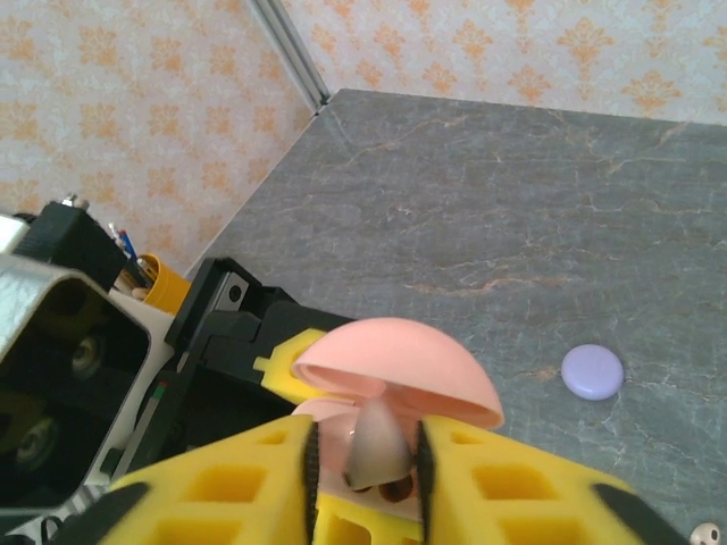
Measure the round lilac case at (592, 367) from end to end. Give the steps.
Actual span ≈ 4.8 cm
Edges: (592, 344), (592, 400)
Span in pixels = 400 - 344 = 56 px
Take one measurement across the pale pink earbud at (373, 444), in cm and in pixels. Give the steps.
Actual span ≈ 1.6 cm
Edges: (364, 405), (383, 484)
Span in pixels = √((383 - 364)² + (484 - 405)²) = 81 px
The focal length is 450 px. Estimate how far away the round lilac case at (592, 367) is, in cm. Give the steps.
Distance from the camera = focal length · actual span / span in pixels = 450 · 4.8 / 56 = 38.6 cm
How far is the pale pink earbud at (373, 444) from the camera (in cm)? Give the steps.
Distance from the camera = focal length · actual span / span in pixels = 450 · 1.6 / 81 = 8.9 cm
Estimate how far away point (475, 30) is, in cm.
56.8
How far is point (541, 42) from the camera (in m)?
0.529
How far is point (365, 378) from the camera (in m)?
0.098
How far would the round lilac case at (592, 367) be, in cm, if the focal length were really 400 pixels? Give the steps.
Distance from the camera = focal length · actual span / span in pixels = 400 · 4.8 / 56 = 34.3 cm
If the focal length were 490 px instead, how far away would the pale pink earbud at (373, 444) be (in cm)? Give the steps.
Distance from the camera = focal length · actual span / span in pixels = 490 · 1.6 / 81 = 9.7 cm
